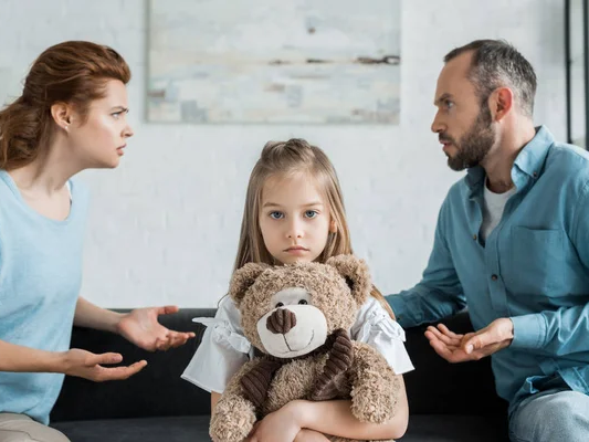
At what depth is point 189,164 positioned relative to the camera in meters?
3.36

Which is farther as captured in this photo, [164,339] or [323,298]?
[164,339]

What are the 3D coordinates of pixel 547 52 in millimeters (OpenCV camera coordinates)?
(1194, -795, 3398)

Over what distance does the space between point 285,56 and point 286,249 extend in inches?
79.4

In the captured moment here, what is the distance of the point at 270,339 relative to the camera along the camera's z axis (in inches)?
50.8

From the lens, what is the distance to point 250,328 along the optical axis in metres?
1.37

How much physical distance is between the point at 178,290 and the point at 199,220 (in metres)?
0.34

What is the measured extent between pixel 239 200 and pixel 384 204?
2.22 feet

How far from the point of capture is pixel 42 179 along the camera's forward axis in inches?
71.6

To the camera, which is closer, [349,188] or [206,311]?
[206,311]

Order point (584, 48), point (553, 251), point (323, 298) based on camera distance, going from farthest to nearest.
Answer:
point (584, 48) > point (553, 251) > point (323, 298)

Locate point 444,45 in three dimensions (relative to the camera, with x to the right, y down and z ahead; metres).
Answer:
(0.70, -0.82, 3.38)

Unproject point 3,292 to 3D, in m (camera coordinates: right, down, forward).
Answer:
(-0.68, 0.17, 1.70)

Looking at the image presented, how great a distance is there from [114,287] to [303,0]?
159 centimetres

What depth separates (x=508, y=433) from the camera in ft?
5.81

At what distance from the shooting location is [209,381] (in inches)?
57.9

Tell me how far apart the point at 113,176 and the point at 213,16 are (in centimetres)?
87

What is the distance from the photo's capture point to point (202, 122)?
335cm

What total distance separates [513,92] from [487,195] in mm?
294

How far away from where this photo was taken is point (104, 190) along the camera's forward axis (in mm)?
3360

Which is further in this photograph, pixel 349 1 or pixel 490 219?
pixel 349 1

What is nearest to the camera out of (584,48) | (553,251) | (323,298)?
(323,298)

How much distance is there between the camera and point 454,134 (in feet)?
6.61
